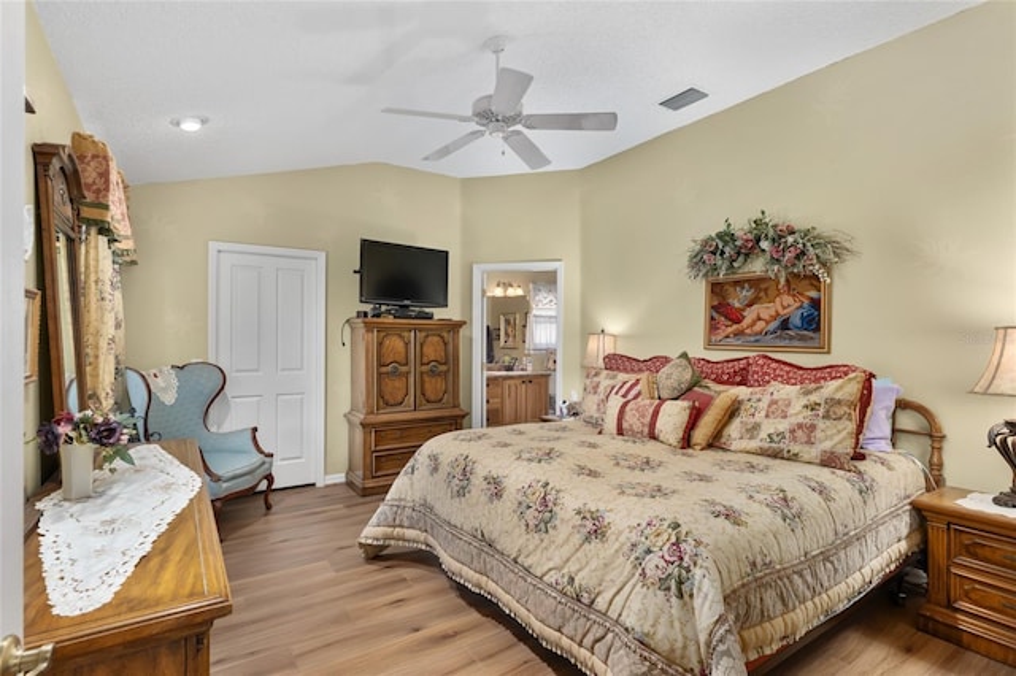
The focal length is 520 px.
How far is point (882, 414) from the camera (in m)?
2.797
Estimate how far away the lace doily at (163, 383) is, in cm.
376.0
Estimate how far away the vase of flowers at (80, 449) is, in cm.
164.8
